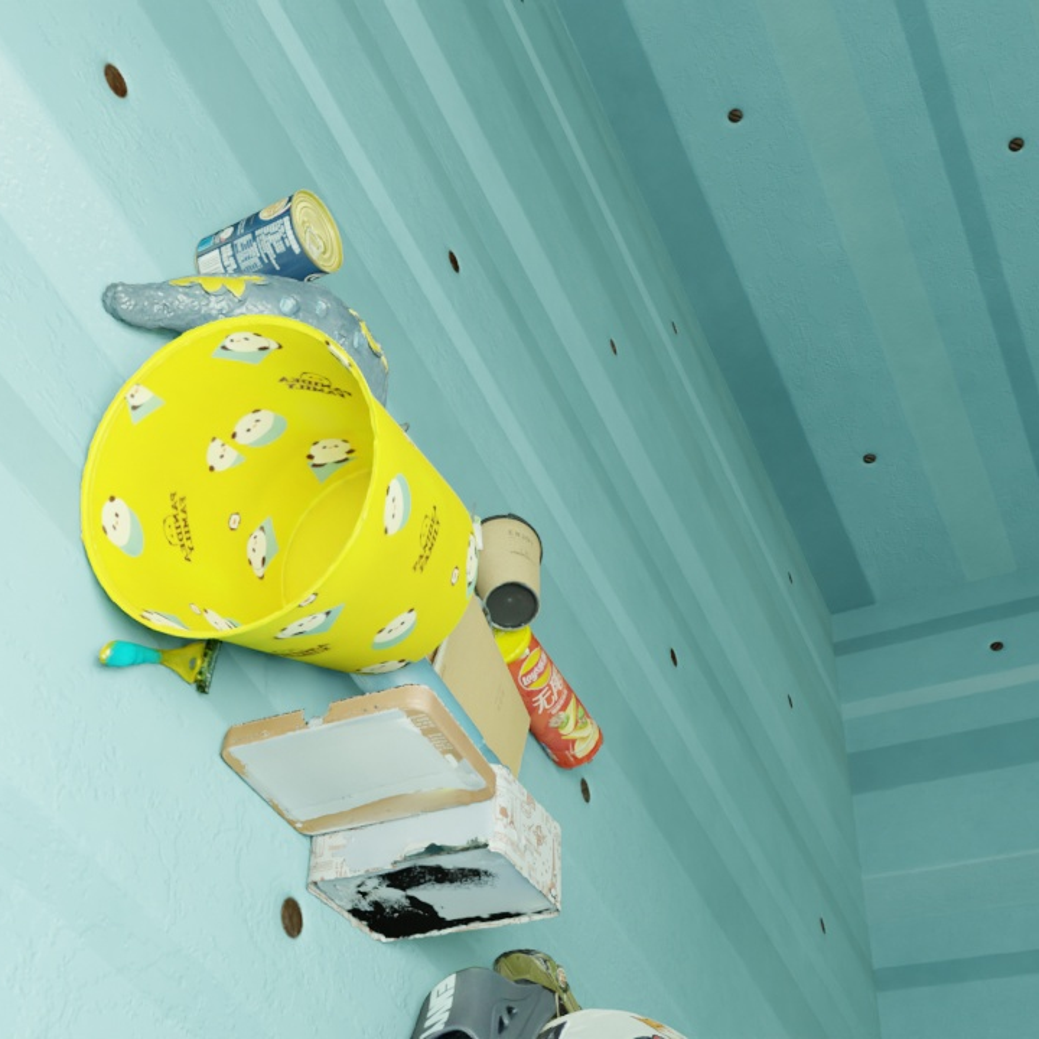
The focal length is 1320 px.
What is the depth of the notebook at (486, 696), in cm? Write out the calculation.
Opposite edges: (451, 632), (520, 770)
Real span across the line of sight ≈ 15.2 cm
Span in the image = √((520 - 451)² + (770 - 632)²) = 154 px
Depth = focal length · real span / span in the image = 1320 · 15.2 / 154 = 130.3 cm
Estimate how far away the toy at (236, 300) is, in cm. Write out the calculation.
Opposite edges: (107, 285), (387, 370)
Real span across the line of sight ≈ 24.7 cm
Span in the image = √((387 - 107)² + (370 - 285)²) = 293 px
Depth = focal length · real span / span in the image = 1320 · 24.7 / 293 = 111.3 cm
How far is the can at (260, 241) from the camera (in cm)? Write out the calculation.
Opposite edges: (197, 274), (328, 209)
Real span across the line of sight ≈ 12.8 cm
Span in the image = √((328 - 197)² + (274 - 209)²) = 146 px
Depth = focal length · real span / span in the image = 1320 · 12.8 / 146 = 115.7 cm
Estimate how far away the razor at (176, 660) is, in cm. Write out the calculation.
Opposite edges: (100, 649), (213, 669)
Real span across the line of sight ≈ 8.1 cm
Span in the image = √((213 - 100)² + (669 - 649)²) = 115 px
Depth = focal length · real span / span in the image = 1320 · 8.1 / 115 = 93.0 cm
